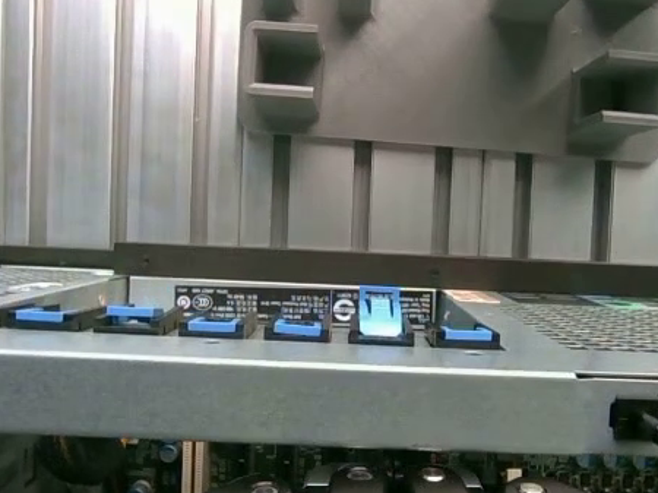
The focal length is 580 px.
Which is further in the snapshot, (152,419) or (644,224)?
(644,224)

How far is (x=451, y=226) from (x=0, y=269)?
0.210 metres

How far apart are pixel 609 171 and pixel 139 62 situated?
23.7cm

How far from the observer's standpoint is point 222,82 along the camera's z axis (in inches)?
11.14

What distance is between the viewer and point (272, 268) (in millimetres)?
270

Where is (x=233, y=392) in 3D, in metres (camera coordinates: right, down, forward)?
(-0.019, 0.029, 0.115)

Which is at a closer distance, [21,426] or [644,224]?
[21,426]

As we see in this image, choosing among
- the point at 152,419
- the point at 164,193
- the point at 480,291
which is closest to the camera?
the point at 152,419

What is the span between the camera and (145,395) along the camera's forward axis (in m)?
0.116

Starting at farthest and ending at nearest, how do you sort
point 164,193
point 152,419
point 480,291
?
point 164,193 > point 480,291 > point 152,419

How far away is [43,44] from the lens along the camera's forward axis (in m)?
0.285

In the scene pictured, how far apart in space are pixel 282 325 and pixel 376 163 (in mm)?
159

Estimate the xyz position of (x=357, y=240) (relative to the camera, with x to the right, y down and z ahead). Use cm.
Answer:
(1.4, -0.3, 28.3)

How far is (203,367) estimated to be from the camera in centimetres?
11.6

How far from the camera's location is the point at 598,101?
0.869ft

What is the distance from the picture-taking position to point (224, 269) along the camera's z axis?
10.67 inches

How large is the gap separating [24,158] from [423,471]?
10.11 inches

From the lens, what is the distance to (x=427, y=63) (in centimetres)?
27.6

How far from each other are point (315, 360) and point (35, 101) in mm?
238

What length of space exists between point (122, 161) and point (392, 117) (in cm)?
13.3

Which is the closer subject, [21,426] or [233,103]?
[21,426]

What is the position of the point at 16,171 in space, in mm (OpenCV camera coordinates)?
(-152, -36, 287)

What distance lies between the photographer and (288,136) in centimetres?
28.2
